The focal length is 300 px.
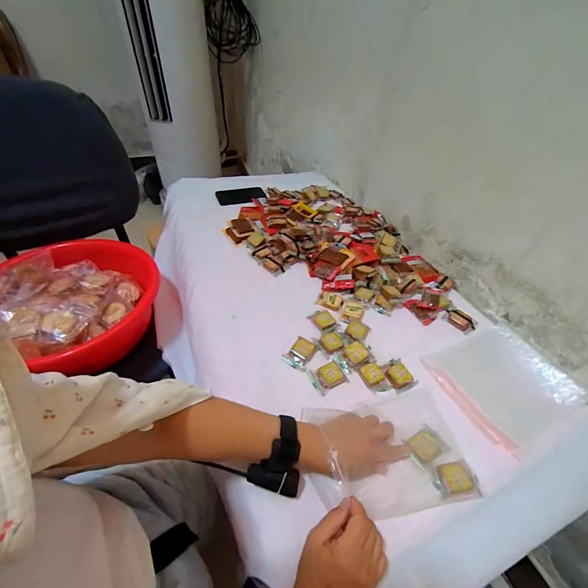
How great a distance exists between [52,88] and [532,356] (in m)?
1.079

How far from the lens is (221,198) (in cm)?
95.4

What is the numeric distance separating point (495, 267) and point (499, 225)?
0.091 m

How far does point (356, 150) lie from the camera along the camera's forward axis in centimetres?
99.2

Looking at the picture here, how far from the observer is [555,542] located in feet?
2.030

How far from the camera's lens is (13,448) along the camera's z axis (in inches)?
5.90

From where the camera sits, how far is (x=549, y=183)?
0.521 m

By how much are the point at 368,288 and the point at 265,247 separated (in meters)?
0.277

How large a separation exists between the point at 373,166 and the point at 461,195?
0.343 meters

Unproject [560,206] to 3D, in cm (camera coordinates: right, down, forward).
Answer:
(45.7, -15.0, 51.6)

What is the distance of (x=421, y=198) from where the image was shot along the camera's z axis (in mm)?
799

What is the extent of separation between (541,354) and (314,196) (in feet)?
2.452

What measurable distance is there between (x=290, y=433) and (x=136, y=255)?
0.565m

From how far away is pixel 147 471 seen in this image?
1.498 feet

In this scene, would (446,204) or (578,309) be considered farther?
(446,204)

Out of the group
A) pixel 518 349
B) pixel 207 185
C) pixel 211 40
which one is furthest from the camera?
pixel 211 40

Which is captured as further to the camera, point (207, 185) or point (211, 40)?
point (211, 40)

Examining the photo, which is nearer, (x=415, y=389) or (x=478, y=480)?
(x=478, y=480)

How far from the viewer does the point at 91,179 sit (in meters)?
0.718

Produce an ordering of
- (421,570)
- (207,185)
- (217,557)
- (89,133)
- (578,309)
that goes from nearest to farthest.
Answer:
(421,570) → (217,557) → (578,309) → (89,133) → (207,185)

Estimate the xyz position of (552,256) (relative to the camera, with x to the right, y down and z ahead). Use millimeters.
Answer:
(462, -67, 536)

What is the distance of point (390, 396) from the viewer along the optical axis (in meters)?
0.514

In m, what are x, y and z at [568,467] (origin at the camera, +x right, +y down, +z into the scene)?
(0.410, 0.260, 0.439)
